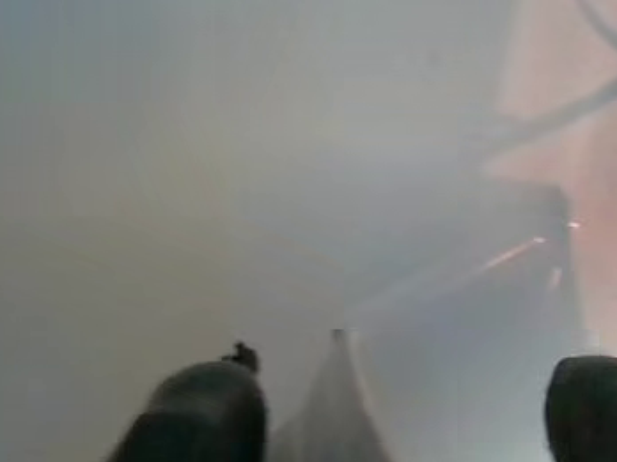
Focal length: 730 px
The surface at (577, 7) is at a depth of 0.21 metres.
The surface at (575, 85) is at a depth of 0.23 metres.
Measured from the camera, the surface at (545, 186) is 0.24 metres away.
The direct distance between the surface at (577, 7) and the surface at (575, 85) works out to 0.03 metres.
Of the surface at (575, 399) and the surface at (522, 206), the shallower in depth is the surface at (575, 399).
Between the surface at (609, 305) and the surface at (183, 454), the lens is nearest to the surface at (183, 454).
